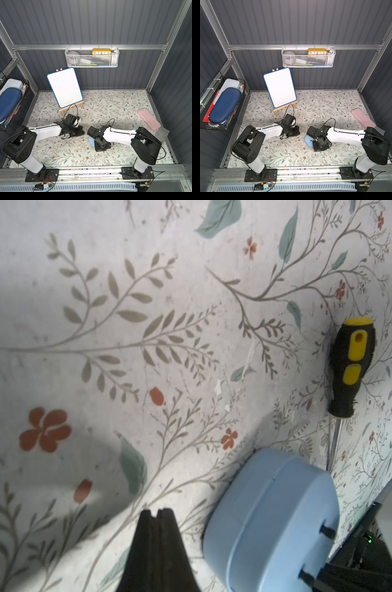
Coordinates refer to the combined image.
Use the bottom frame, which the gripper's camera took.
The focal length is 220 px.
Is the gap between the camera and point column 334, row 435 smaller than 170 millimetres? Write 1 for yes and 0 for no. 0
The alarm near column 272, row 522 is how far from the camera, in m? 0.126 metres.
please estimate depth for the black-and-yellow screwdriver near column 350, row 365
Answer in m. 0.206 metres.
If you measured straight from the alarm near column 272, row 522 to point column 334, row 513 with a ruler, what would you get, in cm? 6.8 centimetres.
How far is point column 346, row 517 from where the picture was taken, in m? 0.350 metres.
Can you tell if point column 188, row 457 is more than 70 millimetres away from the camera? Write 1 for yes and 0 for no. 1
